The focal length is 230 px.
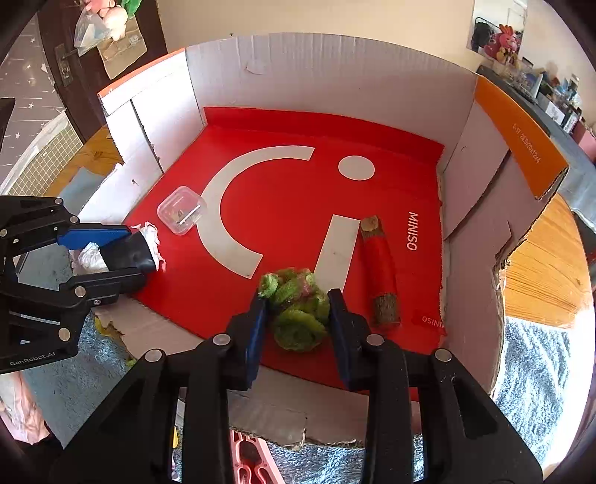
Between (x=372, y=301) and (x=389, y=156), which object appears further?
(x=389, y=156)

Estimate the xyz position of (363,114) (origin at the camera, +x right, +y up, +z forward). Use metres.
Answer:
(0.060, 0.109, 0.177)

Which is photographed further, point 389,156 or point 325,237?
point 389,156

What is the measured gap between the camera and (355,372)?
2.60 inches

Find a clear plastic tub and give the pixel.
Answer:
(181, 215)

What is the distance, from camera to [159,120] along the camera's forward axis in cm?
17.1

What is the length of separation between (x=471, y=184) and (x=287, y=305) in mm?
144

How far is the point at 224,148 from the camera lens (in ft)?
0.694

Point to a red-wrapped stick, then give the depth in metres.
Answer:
(380, 268), 0.123 metres

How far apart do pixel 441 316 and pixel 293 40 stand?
9.19 inches

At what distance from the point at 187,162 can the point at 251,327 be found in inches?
7.40

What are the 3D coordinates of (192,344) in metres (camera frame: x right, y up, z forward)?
(-0.058, -0.060, 0.110)

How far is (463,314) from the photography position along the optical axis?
9.8 centimetres

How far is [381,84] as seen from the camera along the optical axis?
14.8cm

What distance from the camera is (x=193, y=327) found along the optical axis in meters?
0.117

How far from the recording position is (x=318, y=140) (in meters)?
0.207

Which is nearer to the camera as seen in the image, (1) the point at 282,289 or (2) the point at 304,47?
(1) the point at 282,289

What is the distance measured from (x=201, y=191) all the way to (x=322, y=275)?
12.3cm

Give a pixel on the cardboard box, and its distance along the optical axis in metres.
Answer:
(328,67), 0.153 metres

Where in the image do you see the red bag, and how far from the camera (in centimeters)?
[283,209], 16.7 centimeters

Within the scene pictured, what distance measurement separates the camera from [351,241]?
14.9 cm
